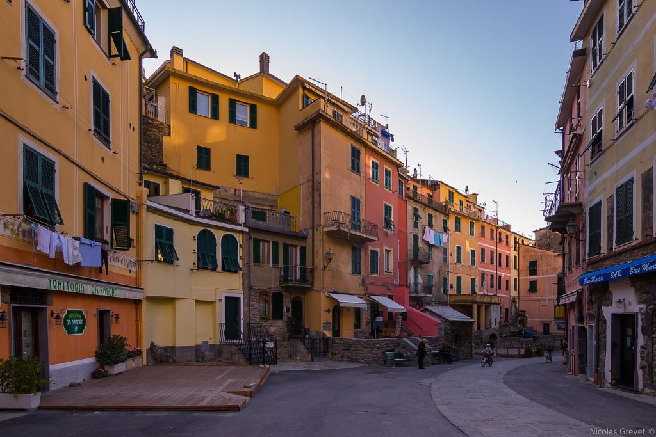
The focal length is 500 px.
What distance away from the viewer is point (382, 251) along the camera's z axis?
36.1 meters

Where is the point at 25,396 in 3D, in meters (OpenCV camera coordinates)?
(-6.24, 3.68, 10.29)

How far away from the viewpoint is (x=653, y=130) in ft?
45.1

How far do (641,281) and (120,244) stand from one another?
16.1m

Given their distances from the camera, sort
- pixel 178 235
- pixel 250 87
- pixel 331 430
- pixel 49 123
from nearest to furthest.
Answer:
pixel 331 430 < pixel 49 123 < pixel 178 235 < pixel 250 87

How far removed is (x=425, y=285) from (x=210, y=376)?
30.1m

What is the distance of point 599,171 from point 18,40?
1860cm

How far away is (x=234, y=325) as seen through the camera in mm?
24344

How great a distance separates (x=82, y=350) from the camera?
1456 centimetres

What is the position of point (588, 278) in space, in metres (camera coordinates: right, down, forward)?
(9.17, 2.10, 17.55)

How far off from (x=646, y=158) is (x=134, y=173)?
1704cm

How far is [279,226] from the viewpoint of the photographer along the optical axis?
29453 mm

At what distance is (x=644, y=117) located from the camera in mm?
14391

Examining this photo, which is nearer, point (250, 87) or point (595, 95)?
point (595, 95)

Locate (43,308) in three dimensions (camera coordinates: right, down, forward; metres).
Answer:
(-7.06, 2.23, 12.39)

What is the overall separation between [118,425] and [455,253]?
145 ft

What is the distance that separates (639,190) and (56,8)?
17.0 meters

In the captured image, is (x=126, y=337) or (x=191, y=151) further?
(x=191, y=151)

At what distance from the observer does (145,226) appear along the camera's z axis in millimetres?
19281

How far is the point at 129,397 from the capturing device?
39.8ft

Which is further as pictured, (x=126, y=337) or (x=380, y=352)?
(x=380, y=352)

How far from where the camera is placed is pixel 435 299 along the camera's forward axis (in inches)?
1817

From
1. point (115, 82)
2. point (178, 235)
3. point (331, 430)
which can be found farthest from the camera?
point (178, 235)
